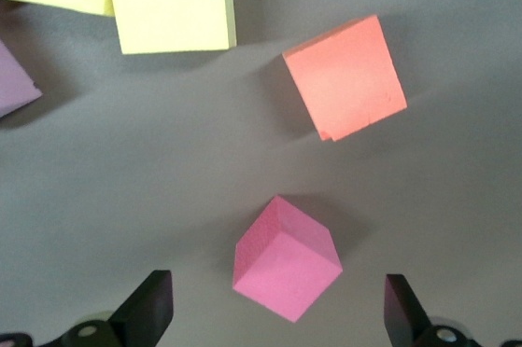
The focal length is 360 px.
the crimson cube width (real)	8.0 centimetres
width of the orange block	6.0 centimetres
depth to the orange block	22.1 centimetres
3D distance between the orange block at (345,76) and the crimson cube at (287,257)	13.4 centimetres
